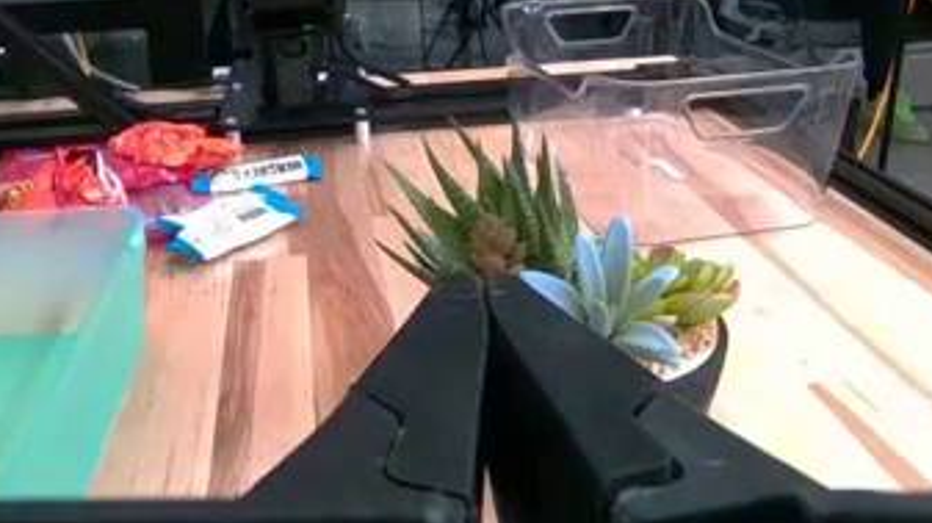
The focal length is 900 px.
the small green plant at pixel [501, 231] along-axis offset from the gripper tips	21.0 centimeters
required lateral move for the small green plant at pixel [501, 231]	Right
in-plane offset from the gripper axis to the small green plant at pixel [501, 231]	2.5 centimeters to the right; 8.8 centimeters down
